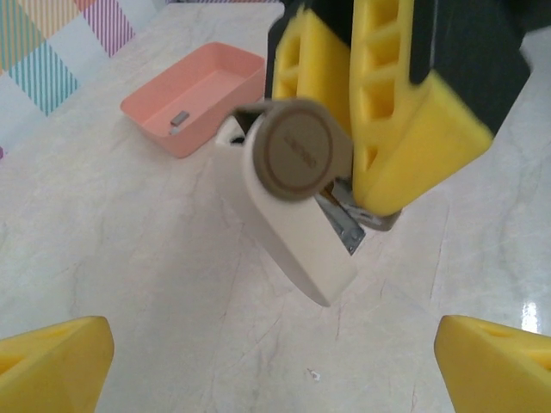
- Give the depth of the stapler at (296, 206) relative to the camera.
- 3.5 in
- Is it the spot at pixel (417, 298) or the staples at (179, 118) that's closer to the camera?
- the spot at pixel (417, 298)
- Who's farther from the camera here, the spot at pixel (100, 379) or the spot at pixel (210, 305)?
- the spot at pixel (210, 305)
